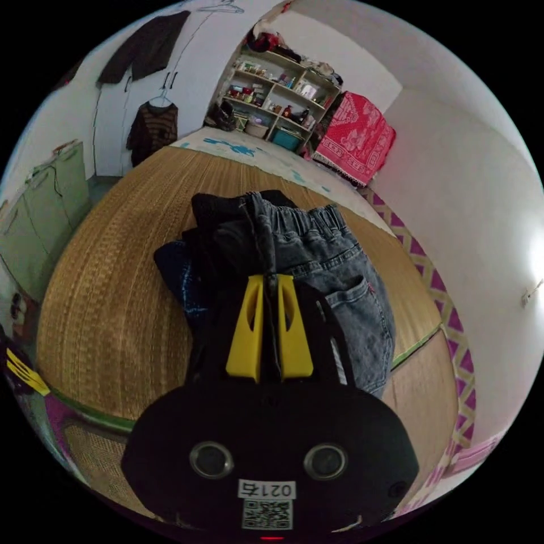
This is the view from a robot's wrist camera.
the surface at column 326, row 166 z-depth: 1733 mm
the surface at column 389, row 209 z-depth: 1616 mm
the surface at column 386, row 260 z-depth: 859 mm
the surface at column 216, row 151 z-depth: 735 mm
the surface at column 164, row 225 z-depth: 324 mm
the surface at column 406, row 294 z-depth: 737 mm
